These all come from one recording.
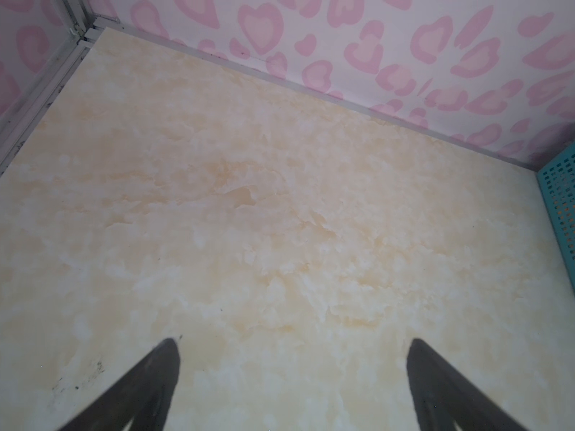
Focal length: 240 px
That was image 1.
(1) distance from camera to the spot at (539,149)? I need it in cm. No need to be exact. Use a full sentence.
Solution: The estimated depth of the spot at (539,149) from the camera is 52 cm.
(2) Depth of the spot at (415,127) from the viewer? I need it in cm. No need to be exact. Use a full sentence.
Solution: The z-distance from the camera to the spot at (415,127) is 49 cm.
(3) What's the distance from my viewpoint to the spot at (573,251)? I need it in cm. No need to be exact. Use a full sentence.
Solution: In this image, the depth of the spot at (573,251) is roughly 42 cm.
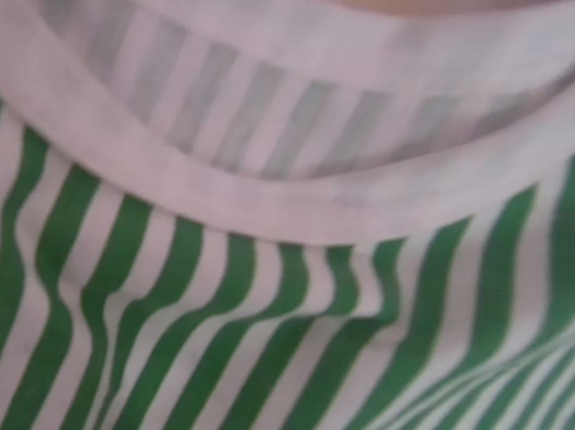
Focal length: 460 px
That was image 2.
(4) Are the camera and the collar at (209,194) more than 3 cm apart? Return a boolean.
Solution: true
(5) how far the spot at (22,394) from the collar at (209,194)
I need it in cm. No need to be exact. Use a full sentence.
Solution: Measured in 3D, the distance from the spot at (22,394) to the collar at (209,194) is 5 cm.
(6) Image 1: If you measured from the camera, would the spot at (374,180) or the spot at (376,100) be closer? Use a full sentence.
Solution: For the spot at (374,180) versus the spot at (376,100), closer to the camera is the spot at (374,180).
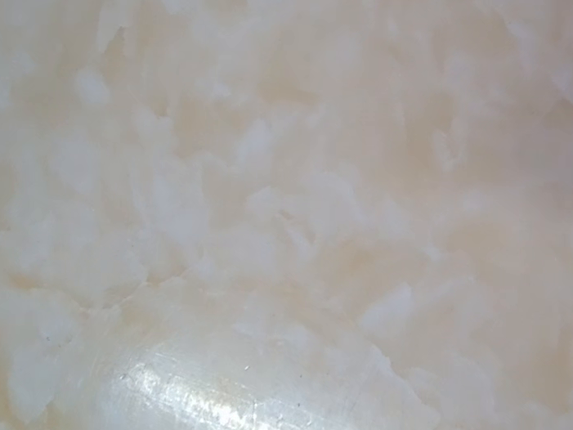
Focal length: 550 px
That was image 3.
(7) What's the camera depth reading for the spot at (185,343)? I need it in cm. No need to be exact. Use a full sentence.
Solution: Measured from the camera, the spot at (185,343) is 24 cm away.
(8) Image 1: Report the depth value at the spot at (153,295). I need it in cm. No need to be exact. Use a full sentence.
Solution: The distance from the camera to the spot at (153,295) comes out to 27 cm.
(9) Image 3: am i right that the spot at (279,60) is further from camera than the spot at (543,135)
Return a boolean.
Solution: true
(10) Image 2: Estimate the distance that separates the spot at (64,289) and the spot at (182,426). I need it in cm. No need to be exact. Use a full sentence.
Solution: The vector from the spot at (64,289) to the spot at (182,426) has a length of 4 cm.
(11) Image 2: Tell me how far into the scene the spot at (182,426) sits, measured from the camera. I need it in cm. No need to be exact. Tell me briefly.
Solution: The scene depth at the spot at (182,426) is 9 cm.
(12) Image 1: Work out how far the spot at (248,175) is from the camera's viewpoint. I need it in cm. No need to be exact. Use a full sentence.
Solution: The image puts the spot at (248,175) at a depth of 35 cm.
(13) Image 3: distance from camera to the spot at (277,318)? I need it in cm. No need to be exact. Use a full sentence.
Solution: The range from the camera to the spot at (277,318) is 23 cm.
